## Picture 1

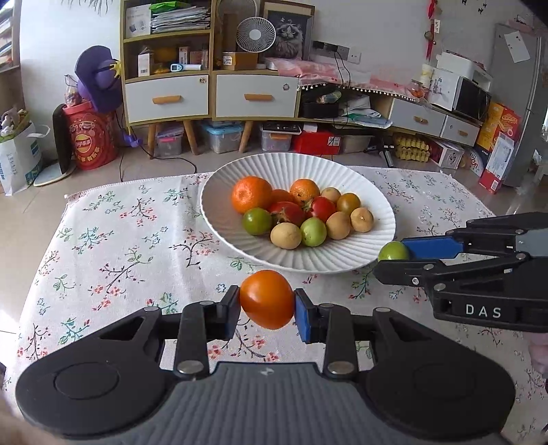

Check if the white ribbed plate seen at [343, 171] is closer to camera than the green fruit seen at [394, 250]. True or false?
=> False
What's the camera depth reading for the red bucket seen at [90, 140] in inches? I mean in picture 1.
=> ~35.9 inches
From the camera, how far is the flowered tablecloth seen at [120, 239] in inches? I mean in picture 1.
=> ~9.9 inches
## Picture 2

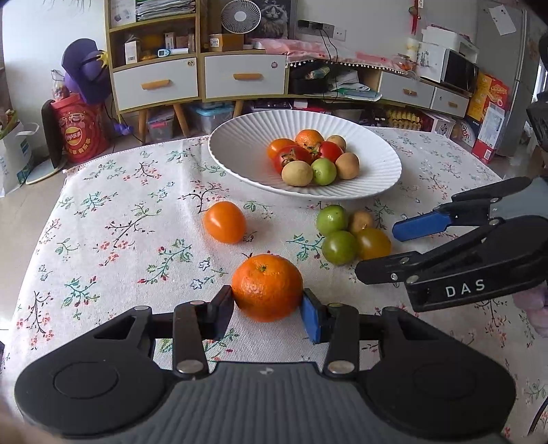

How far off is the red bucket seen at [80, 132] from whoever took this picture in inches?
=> ~34.0 inches
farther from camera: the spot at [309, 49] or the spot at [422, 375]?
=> The spot at [309, 49]
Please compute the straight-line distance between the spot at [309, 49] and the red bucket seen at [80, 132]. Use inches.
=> ~43.6 inches
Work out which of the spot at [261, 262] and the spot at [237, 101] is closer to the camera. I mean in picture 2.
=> The spot at [261, 262]
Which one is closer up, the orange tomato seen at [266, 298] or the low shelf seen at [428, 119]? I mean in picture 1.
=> The orange tomato
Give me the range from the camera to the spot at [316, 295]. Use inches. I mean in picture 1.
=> ~8.6 inches
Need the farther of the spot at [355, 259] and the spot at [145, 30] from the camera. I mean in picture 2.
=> The spot at [145, 30]
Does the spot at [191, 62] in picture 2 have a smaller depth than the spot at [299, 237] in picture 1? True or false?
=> False
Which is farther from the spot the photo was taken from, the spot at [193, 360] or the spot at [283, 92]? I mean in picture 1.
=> The spot at [283, 92]
